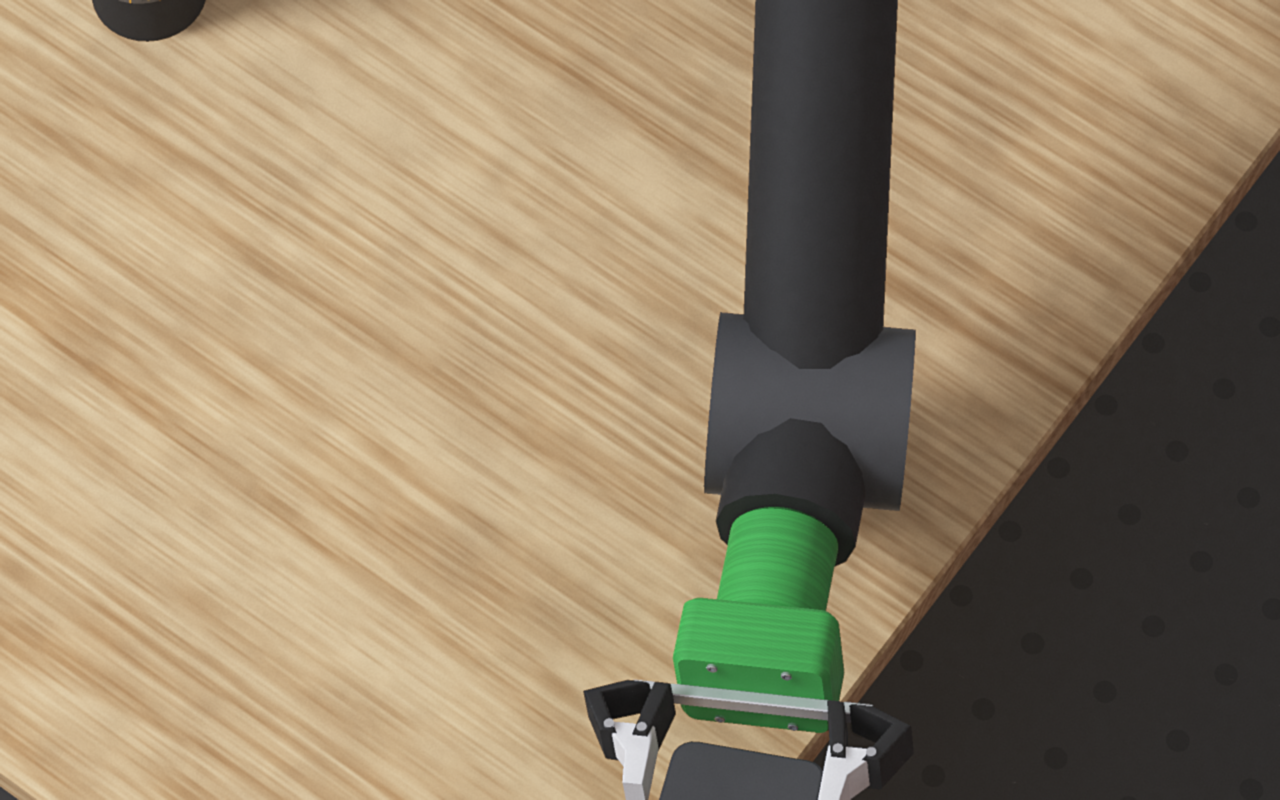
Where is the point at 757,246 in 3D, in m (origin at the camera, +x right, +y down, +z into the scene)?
(0.055, -0.072, 2.140)

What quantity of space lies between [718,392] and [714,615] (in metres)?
0.115

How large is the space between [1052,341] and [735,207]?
174 millimetres

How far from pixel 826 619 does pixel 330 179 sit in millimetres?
407

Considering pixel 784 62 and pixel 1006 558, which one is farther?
pixel 1006 558

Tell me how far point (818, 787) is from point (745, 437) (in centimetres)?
18.0

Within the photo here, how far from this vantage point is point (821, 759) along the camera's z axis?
9.358 ft

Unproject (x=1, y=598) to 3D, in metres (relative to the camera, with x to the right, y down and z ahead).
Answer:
(-0.310, 0.096, 2.228)

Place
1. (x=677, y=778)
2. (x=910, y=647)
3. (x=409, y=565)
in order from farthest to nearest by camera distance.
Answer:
(x=910, y=647)
(x=409, y=565)
(x=677, y=778)

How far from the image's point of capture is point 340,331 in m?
2.287

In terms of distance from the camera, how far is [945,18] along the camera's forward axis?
92.94 inches

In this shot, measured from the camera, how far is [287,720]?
2202 mm

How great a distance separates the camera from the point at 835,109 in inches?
83.11

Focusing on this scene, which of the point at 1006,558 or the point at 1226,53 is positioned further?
the point at 1006,558

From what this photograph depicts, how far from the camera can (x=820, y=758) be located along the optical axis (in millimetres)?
2853

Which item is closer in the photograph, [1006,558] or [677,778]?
[677,778]

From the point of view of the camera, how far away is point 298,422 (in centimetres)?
226.6

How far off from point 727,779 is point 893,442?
18.5cm

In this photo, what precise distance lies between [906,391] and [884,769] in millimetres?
186

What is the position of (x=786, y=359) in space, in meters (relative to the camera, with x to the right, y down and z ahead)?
(0.068, -0.019, 2.137)

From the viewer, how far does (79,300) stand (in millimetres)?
2294

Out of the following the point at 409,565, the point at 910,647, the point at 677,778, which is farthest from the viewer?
the point at 910,647

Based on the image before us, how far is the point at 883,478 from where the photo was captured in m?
2.138
